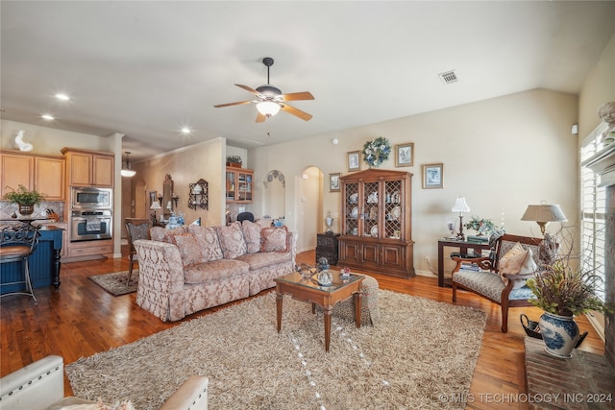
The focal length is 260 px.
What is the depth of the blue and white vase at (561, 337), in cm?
189.2
